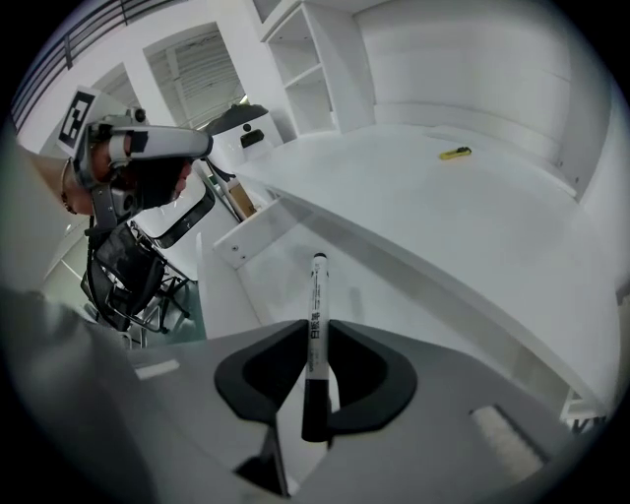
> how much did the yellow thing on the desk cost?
i can't tell its price from a photo.
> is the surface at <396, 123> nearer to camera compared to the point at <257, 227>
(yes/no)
no
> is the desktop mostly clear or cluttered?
mostly clear
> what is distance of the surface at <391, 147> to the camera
255 millimeters
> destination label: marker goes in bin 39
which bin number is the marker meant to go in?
bin 39
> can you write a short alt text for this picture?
a gripper holds a black and white marker in front of a white desk.
